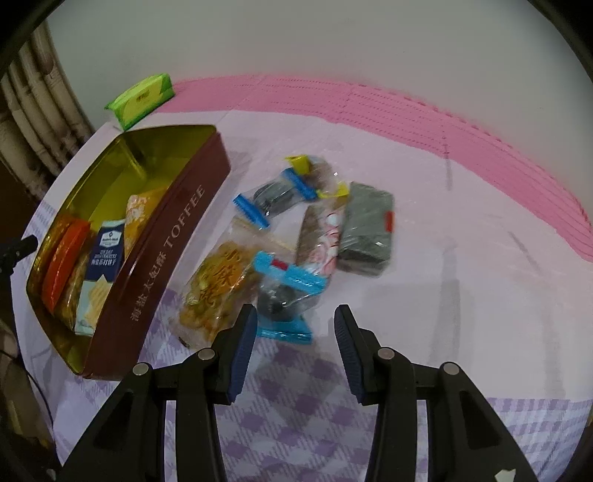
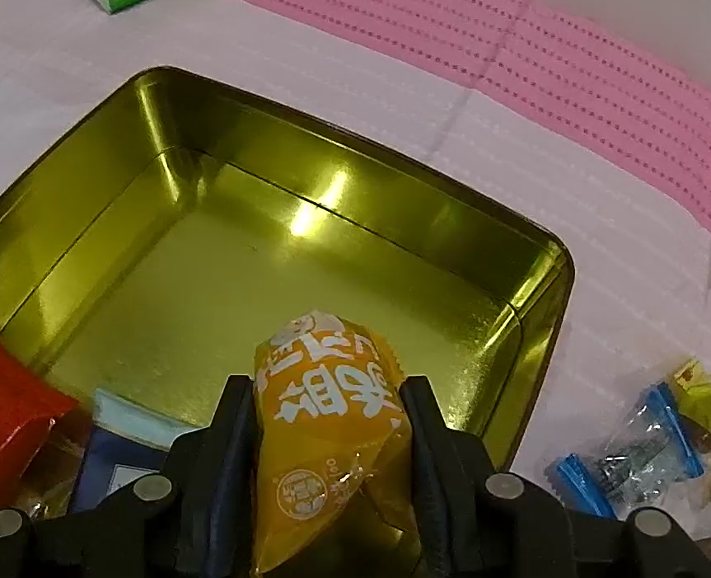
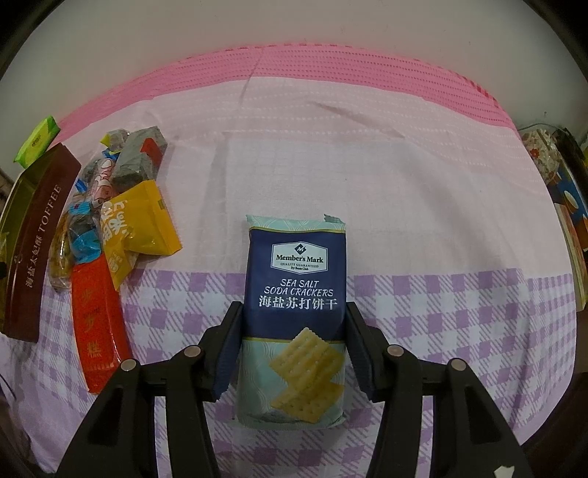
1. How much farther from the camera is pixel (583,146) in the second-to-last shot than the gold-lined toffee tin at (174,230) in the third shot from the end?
82 millimeters
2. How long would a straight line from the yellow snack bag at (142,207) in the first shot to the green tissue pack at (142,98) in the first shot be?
Approximately 334 millimeters
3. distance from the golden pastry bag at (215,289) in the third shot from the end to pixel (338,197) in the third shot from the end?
Approximately 113 millimeters
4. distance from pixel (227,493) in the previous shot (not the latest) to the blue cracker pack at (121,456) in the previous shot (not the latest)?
Approximately 77 millimeters
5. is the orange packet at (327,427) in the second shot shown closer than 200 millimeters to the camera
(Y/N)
Y
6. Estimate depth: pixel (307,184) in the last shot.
Approximately 155 millimeters
